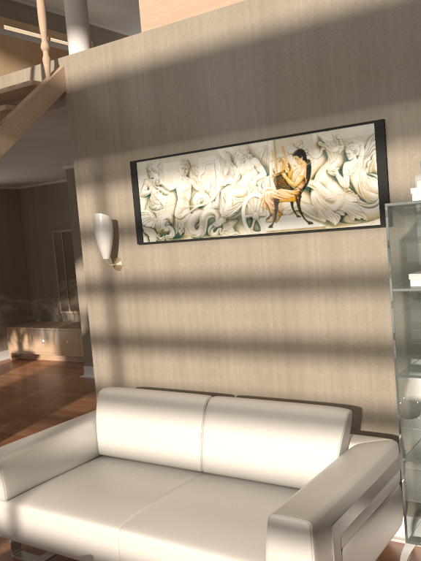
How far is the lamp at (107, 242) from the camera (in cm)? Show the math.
Edge pixels: (102, 213), (115, 270)
Actual size ≈ 35.1 cm
Size in pixels = √((115 − 102)² + (270 − 213)²) = 58 px
Focal length ≈ 650 px
Distance = focal length × actual size / size in pixels = 650 × 35.1 / 58 = 393.4 cm
